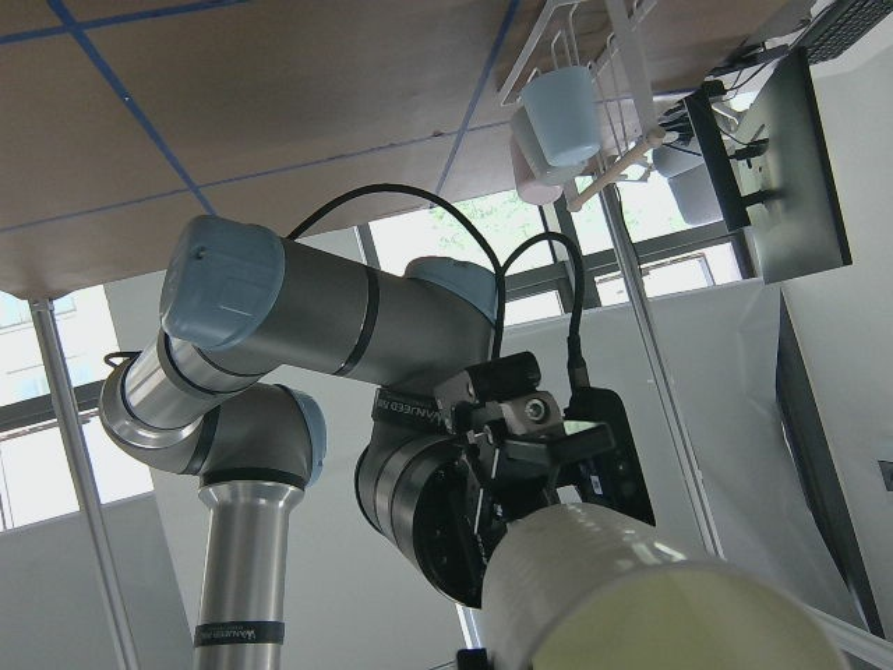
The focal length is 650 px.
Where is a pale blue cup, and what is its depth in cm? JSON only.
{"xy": [560, 98], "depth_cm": 66.4}
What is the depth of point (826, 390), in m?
2.748
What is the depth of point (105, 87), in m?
0.606
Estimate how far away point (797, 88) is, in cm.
93.6
